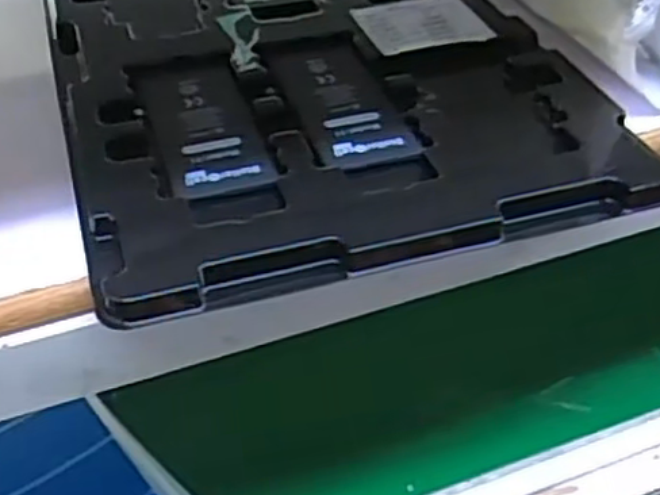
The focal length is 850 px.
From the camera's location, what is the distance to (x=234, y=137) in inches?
13.96

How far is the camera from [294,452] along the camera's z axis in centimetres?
78.9

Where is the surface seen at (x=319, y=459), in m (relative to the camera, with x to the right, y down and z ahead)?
(-0.010, 0.192, 0.792)

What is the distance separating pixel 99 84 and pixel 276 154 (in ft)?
0.32

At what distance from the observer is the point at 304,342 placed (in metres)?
0.79

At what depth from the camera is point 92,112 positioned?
1.190ft

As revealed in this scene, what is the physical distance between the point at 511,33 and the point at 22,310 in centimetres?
26.6

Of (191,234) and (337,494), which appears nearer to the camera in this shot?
(191,234)

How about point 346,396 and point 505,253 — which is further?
point 346,396

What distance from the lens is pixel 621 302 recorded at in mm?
722

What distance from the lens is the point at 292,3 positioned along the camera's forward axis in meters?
0.44

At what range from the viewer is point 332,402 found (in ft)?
2.60

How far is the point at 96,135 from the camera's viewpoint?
0.35 metres

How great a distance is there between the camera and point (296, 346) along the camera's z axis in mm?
788

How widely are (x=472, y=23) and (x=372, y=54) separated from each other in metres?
0.06

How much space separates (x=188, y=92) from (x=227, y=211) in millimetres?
89

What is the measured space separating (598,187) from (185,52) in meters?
0.20

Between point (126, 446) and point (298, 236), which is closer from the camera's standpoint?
point (298, 236)

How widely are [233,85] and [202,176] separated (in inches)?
2.65

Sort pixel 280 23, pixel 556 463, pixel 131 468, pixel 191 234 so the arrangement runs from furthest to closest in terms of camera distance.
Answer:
1. pixel 556 463
2. pixel 131 468
3. pixel 280 23
4. pixel 191 234

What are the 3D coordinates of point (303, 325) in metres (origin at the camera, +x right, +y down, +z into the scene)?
(-0.011, 0.032, 0.352)

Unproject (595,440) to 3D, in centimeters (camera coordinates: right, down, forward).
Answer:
(16.1, 11.6, 53.0)

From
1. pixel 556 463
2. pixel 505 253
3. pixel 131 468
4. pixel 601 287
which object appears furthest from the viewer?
pixel 601 287
